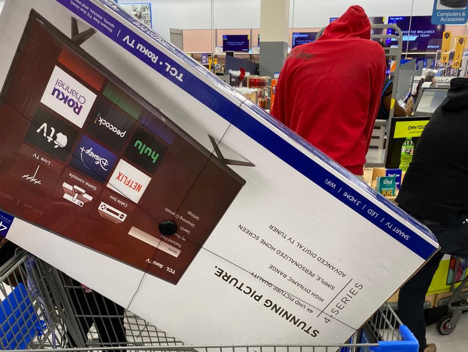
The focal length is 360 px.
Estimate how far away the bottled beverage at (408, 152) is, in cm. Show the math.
Edge pixels: (412, 138), (403, 171)
True span ≈ 24.1 cm
Apparent span = sqrt((412 - 403)^2 + (171 - 138)^2) = 34 px
Distance = focal length * true span / apparent span = 360 * 24.1 / 34 = 255.2 cm
